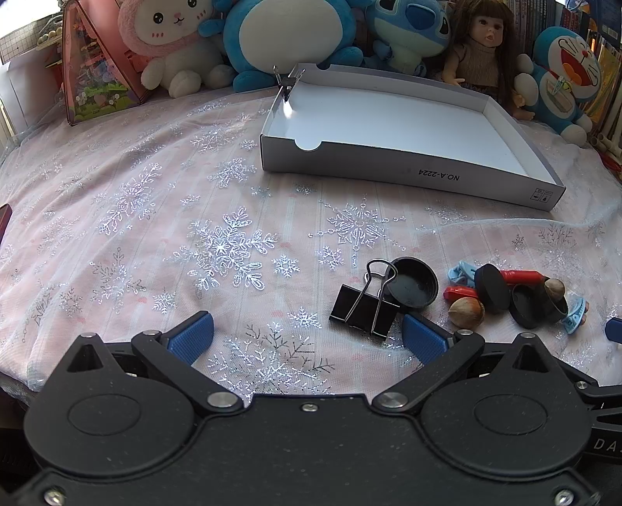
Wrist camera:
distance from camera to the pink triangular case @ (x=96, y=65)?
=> around 316 millimeters
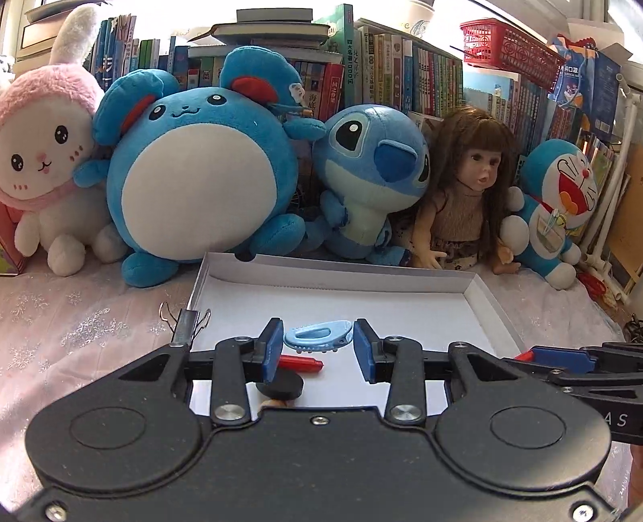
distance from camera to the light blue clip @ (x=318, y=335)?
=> around 156 millimeters
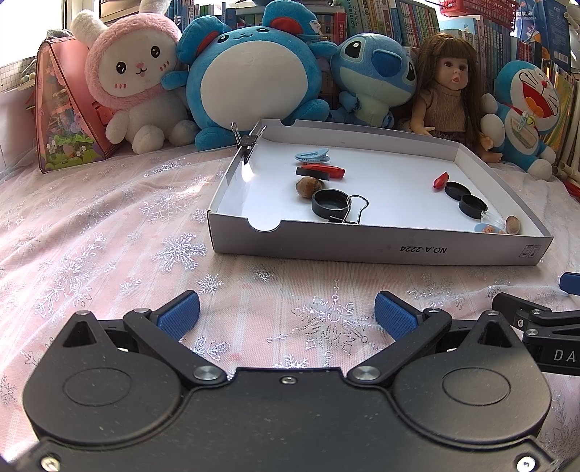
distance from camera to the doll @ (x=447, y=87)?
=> around 350 millimeters
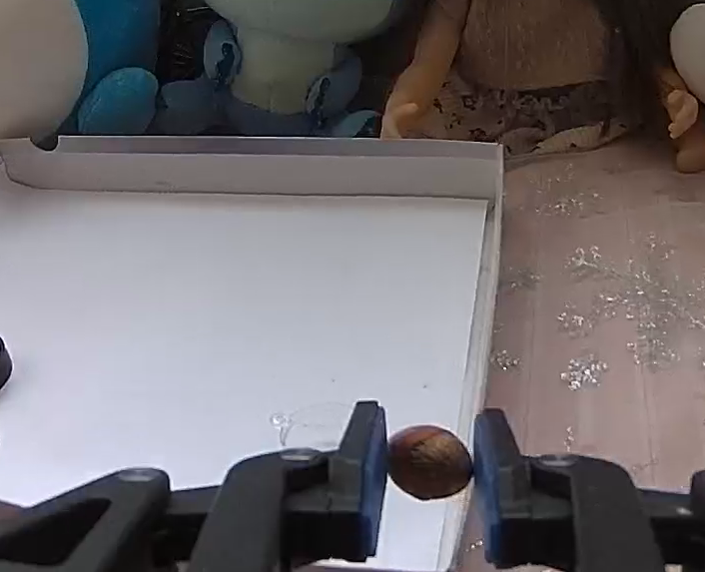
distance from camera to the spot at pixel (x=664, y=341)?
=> around 271 millimeters
